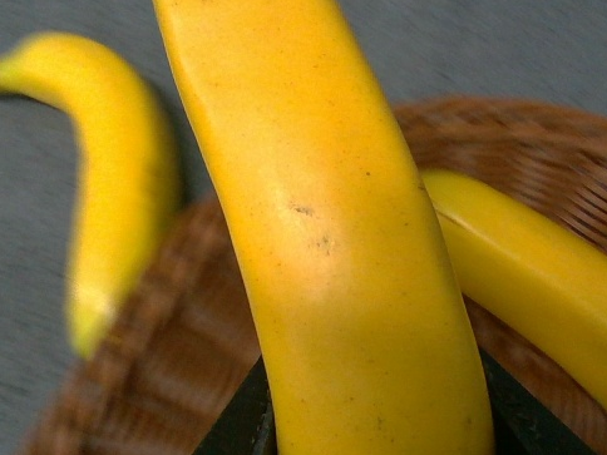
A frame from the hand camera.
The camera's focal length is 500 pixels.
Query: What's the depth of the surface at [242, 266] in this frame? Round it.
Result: 8 cm.
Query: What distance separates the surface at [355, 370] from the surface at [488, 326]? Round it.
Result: 15 cm.
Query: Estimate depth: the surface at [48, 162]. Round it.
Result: 27 cm.
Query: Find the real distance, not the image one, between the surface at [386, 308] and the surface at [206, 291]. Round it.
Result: 11 cm.
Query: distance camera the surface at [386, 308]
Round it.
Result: 7 cm.
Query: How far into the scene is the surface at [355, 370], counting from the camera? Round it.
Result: 7 cm.
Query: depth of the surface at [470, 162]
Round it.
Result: 19 cm.
